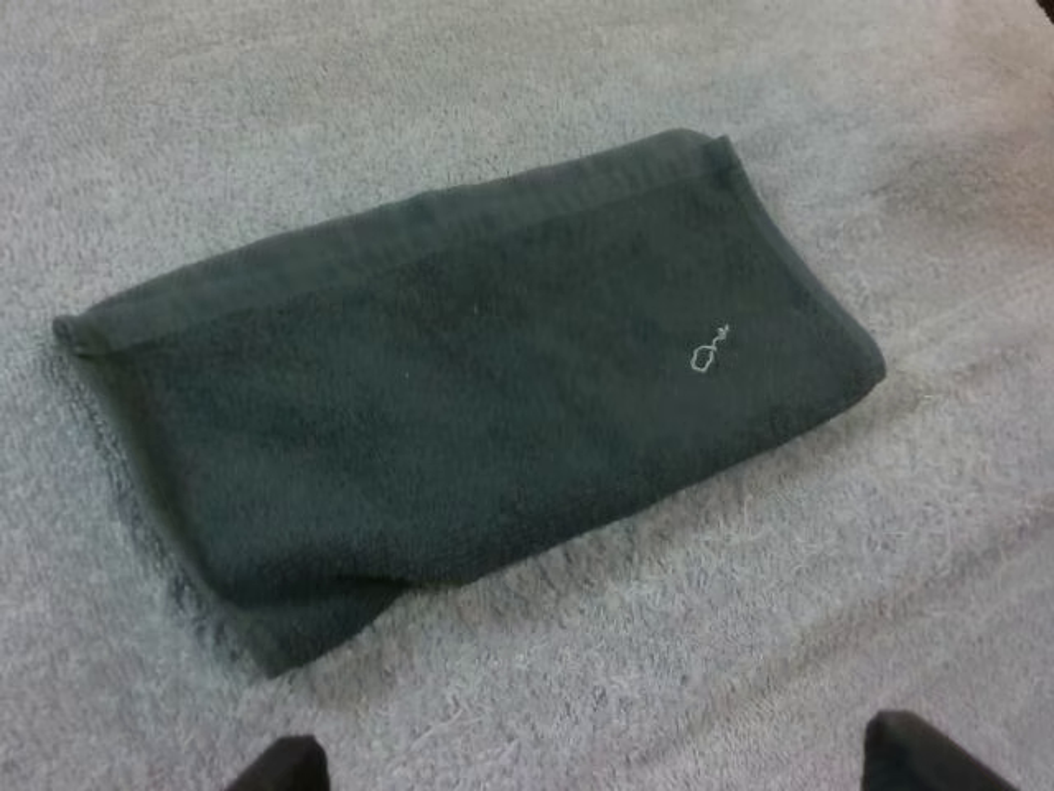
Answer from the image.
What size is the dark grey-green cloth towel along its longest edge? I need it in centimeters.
25.3 cm.

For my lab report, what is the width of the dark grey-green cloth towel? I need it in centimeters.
13.3 cm.

